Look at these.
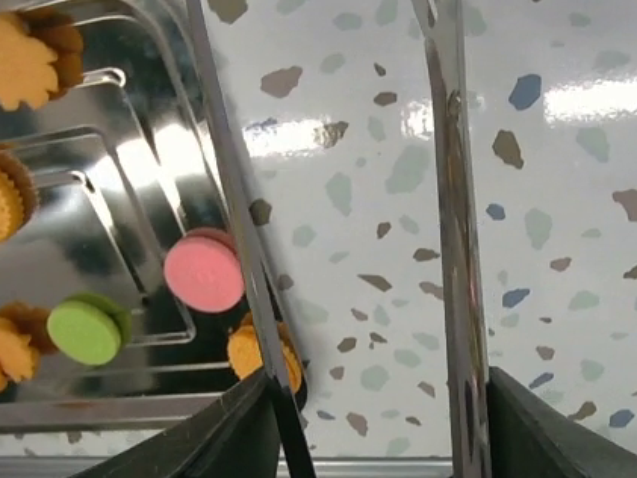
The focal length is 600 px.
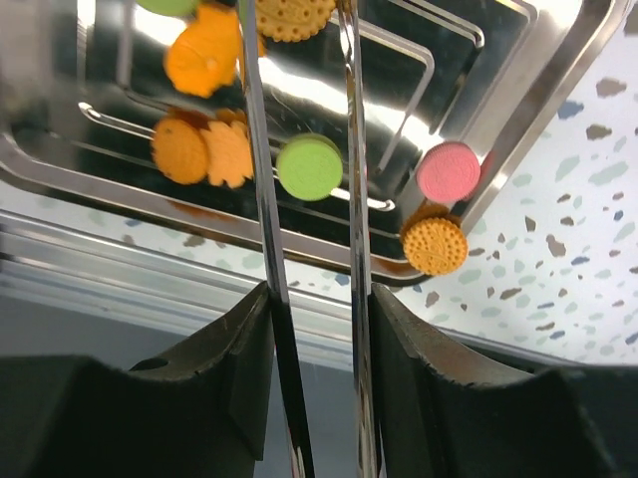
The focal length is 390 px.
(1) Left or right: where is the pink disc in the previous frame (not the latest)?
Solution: left
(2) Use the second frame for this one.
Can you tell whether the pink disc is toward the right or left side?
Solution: right
